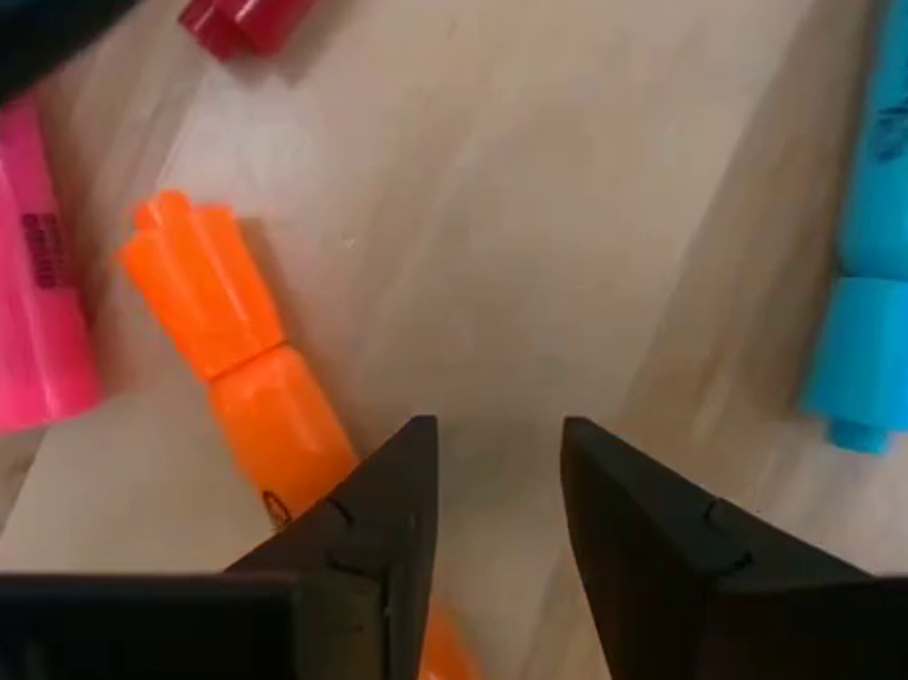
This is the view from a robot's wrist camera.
Tell me the sideways offset of the orange marker at (238, 362) relative to the end effector.
Estimate: 4.4 centimetres left.
By how much, and which way, is the pink marker at (4, 274) off to the side of the gripper?
My estimate is 7.7 centimetres left.
Measure how far the cyan marker at (905, 213) is from the gripper's fingertips.
Around 7.4 centimetres to the cyan marker at (905, 213).
